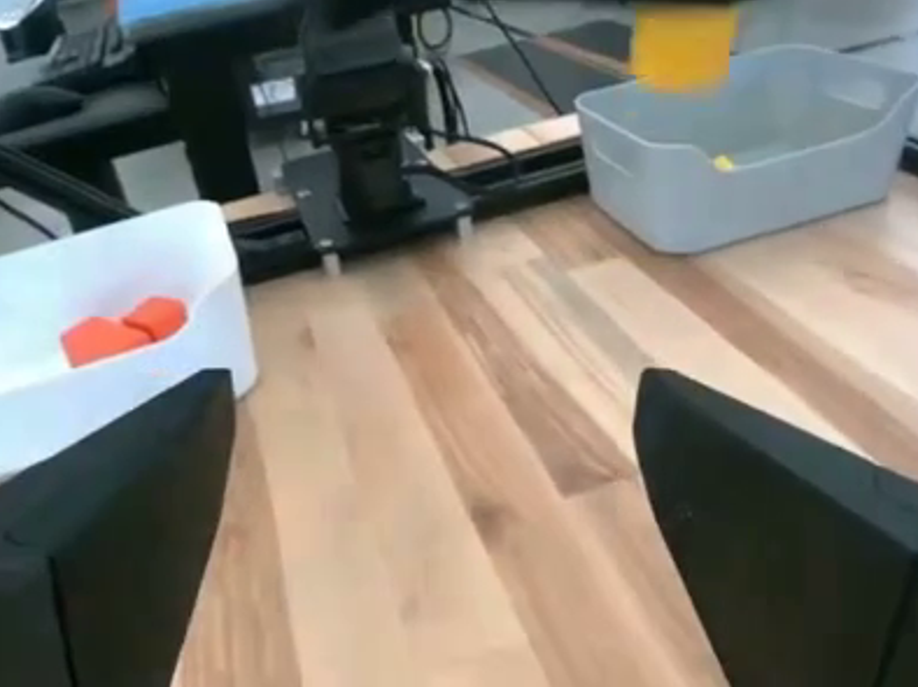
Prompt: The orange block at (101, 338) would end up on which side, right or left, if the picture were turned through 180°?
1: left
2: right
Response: 2

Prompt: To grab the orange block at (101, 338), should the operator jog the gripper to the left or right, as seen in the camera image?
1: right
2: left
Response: 2

